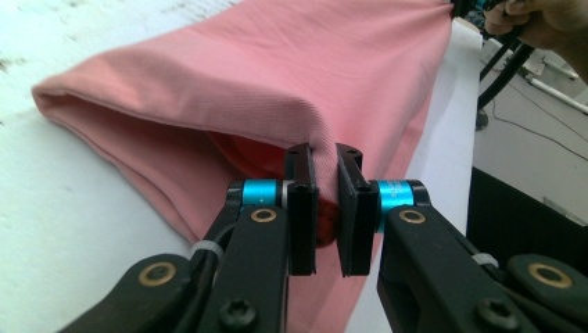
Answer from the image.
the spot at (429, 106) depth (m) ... 0.255
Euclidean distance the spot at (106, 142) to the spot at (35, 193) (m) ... 0.032
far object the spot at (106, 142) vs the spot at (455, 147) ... spot at (455, 147)
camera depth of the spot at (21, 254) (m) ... 0.105
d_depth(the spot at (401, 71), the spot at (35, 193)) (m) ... 0.106
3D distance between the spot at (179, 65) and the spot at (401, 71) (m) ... 0.160
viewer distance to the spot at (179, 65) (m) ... 0.143
